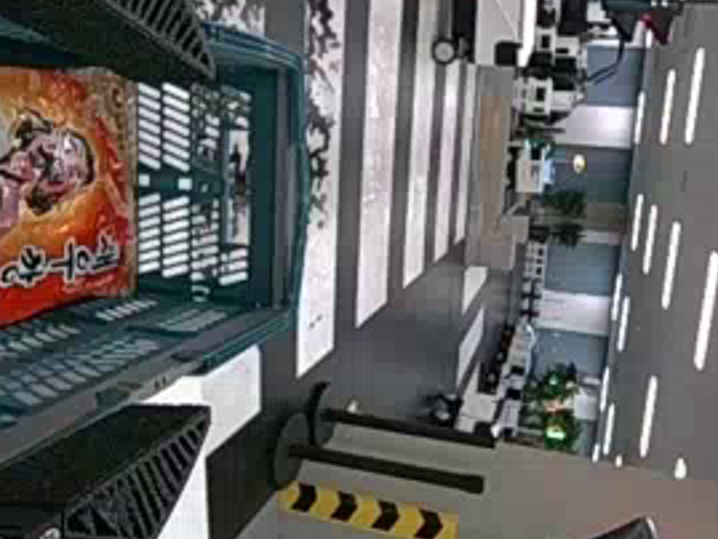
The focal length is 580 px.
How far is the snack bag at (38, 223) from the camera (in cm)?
35.8
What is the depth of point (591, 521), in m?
2.511
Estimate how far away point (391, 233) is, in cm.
378.2
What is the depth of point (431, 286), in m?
5.093
